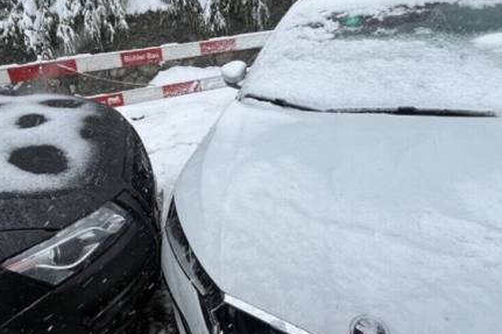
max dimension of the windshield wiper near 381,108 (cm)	88
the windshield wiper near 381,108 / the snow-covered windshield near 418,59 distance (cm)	31
